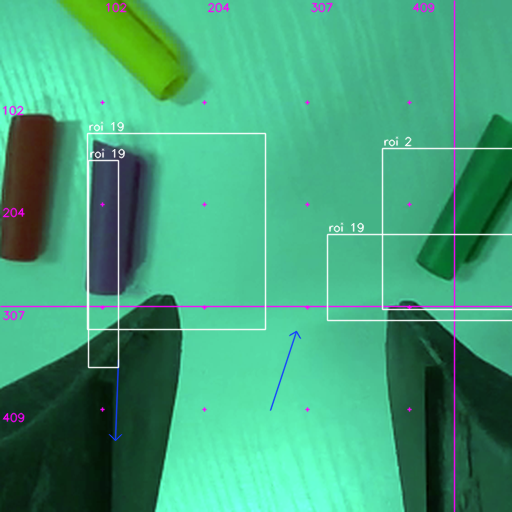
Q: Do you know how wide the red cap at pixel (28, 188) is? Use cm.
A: 1.3
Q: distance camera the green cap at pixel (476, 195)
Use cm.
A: 17.6
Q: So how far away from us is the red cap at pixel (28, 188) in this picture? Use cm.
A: 19.9
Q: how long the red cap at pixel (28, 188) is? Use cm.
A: 4.2
